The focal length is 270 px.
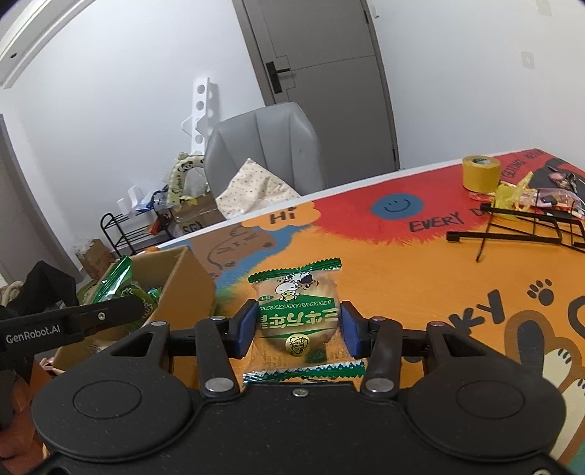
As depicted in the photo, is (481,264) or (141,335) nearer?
(141,335)

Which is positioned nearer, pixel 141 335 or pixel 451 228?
pixel 141 335

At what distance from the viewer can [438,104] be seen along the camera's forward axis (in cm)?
112.6

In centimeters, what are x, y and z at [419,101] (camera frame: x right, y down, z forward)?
(68.5, -80.5, 131.2)

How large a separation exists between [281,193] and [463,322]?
34.54 inches

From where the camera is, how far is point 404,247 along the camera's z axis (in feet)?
1.226

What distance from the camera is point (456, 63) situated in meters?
0.823

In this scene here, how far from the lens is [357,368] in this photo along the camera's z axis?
0.109 metres

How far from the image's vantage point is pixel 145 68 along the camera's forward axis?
1451 mm

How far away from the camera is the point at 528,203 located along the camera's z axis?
13.24 inches

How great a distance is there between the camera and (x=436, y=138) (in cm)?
129.1

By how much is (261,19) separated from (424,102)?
1.198m

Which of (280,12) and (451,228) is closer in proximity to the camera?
(451,228)

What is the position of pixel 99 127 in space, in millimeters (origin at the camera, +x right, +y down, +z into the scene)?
(-1616, -916, 1619)

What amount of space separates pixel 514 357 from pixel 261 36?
79.14 inches

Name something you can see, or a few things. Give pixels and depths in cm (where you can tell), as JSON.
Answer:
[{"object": "black wire rack", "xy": [519, 233]}, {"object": "bench", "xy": [402, 262], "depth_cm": 35.0}, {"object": "wrapped pastry", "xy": [298, 314], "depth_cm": 13.4}, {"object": "yellow tape roll", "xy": [481, 173], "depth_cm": 40.5}]

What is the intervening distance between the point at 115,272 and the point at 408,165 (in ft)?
6.618

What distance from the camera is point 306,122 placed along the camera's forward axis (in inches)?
37.42
